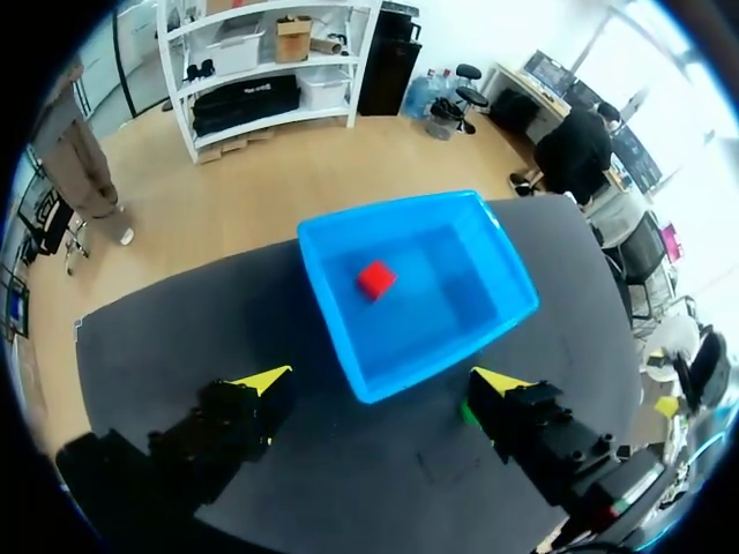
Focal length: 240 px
Between the red cube and the blue plastic box, the nearer to the camera turns out to be the red cube.
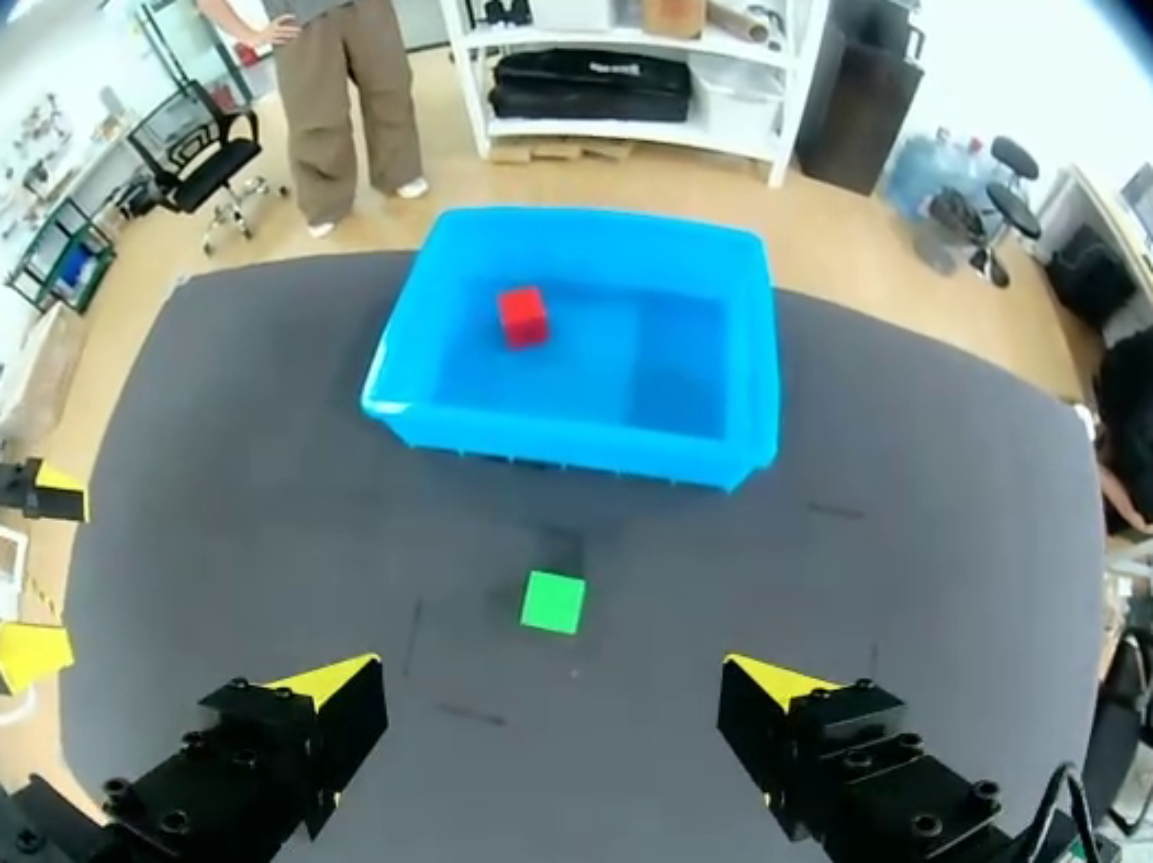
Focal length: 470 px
Between the green cube at pixel (552, 596) and the blue plastic box, the nearer to the camera turns out to be the green cube.
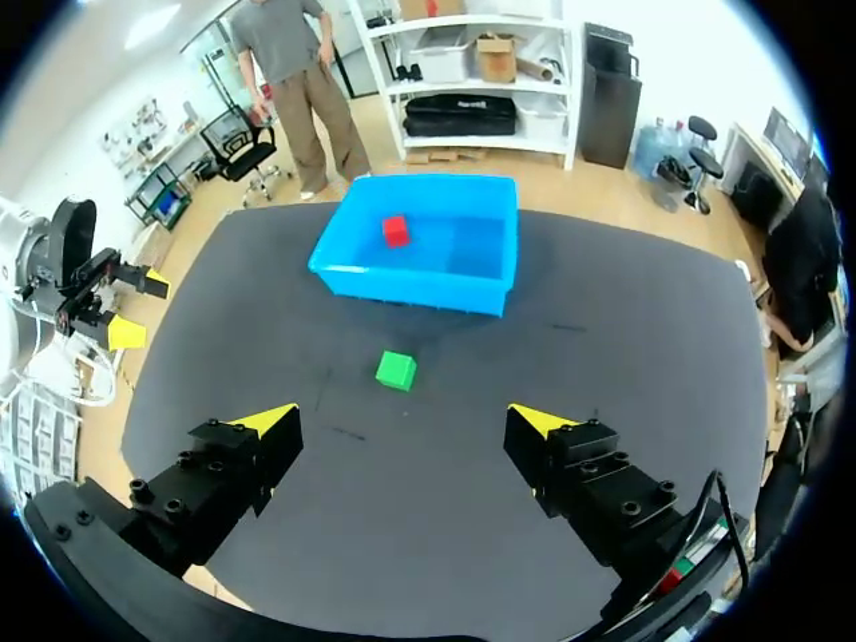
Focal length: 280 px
Between the blue plastic box and the green cube at pixel (396, 371), the nearer to the camera turns out to be the green cube.
